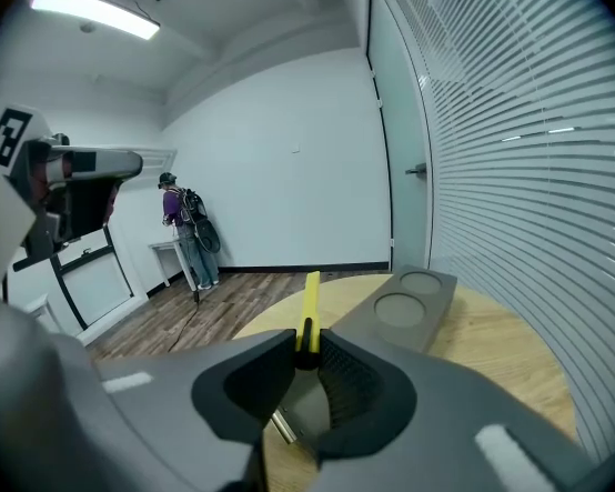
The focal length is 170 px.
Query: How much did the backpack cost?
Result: Can't tell from the photo.
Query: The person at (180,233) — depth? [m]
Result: 1.76 m
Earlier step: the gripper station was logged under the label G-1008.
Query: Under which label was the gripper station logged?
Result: The gripper station was logged under the label G-1008.
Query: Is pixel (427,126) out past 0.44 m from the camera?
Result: yes
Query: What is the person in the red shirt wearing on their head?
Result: The shirt is purple, and they wear a dark hat.
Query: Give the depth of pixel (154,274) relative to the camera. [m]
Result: 2.06 m
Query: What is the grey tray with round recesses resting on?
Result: The grey tray is on the round wooden table.
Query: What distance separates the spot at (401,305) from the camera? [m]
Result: 0.25 m
